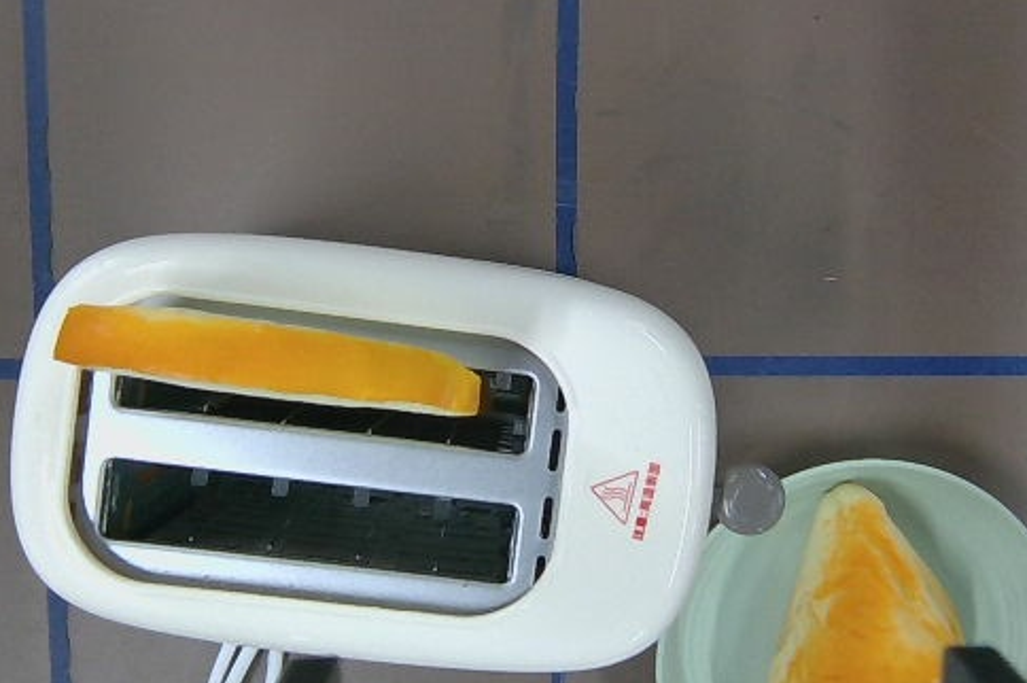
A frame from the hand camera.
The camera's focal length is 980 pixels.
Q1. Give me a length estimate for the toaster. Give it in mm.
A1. 217 mm.

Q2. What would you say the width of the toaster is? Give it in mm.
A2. 130 mm.

